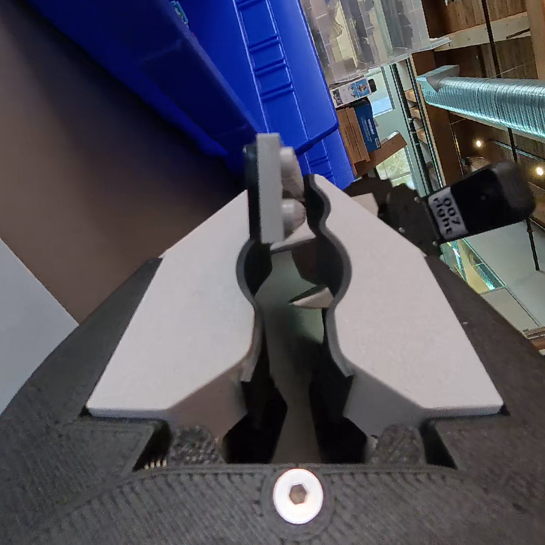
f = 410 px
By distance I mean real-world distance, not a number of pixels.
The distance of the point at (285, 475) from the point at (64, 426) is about 3.5cm.
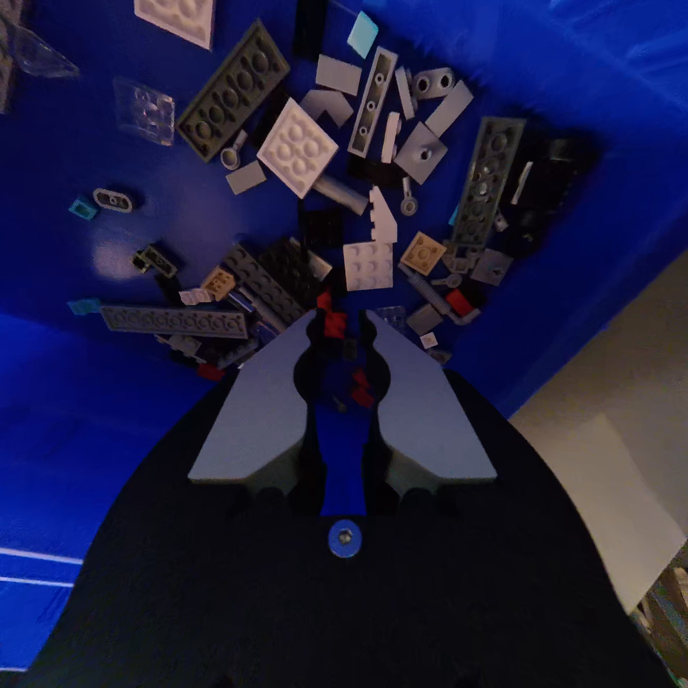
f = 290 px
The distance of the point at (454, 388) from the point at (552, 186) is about 9.9cm.
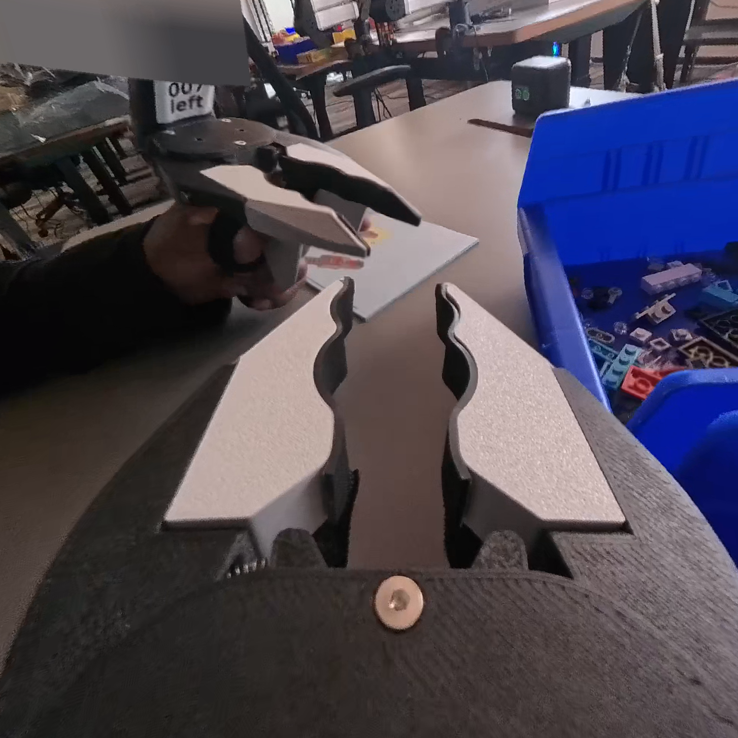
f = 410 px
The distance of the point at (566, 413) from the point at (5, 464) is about 34.3cm.
